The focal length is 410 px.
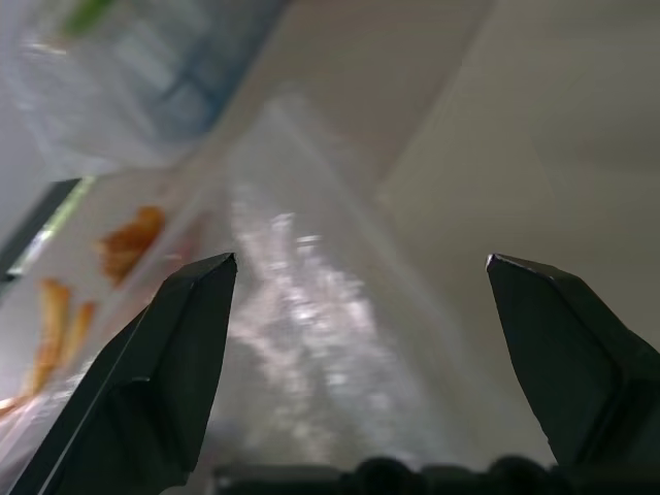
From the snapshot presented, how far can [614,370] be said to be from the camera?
6.1cm

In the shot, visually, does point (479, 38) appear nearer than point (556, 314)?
No

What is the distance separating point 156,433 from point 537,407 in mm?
69

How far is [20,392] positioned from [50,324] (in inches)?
1.97

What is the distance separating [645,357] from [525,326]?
24 mm

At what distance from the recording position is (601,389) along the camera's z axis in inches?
2.48

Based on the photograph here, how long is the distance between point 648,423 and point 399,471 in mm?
38

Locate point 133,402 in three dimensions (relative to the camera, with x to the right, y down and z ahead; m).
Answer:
(-0.029, 0.023, 0.060)

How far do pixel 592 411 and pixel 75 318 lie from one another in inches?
12.10

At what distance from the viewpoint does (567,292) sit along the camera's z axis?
0.242 feet

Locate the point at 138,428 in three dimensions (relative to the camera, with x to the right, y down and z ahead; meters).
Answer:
(-0.029, 0.028, 0.061)

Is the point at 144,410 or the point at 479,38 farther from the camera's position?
the point at 479,38

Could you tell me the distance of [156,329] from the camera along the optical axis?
0.216ft

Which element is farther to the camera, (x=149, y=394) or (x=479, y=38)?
(x=479, y=38)

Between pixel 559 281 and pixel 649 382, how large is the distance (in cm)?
2.3

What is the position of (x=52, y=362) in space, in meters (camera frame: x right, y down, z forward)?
(-0.184, 0.076, 0.267)

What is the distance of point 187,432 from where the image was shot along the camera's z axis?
6.7cm

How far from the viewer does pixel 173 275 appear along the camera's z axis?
0.263 ft

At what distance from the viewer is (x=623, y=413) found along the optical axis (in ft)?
0.199

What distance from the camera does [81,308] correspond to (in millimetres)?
281

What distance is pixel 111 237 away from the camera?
0.312m
